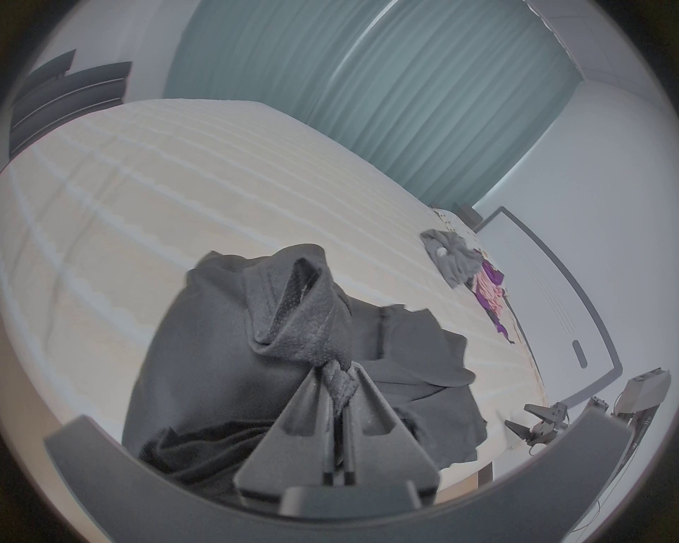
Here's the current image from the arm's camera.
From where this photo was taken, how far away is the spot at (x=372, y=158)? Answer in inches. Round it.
53 in from the camera.

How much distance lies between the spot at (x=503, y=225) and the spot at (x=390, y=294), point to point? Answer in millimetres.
The distance is about 1502 mm.

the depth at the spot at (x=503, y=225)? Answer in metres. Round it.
About 1.10 m.

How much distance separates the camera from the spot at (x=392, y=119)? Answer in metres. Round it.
1.12 m or so.

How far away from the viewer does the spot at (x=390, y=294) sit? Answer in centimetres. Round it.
Estimated at 29 cm.

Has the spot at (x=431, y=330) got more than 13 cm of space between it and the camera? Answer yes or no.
Yes.

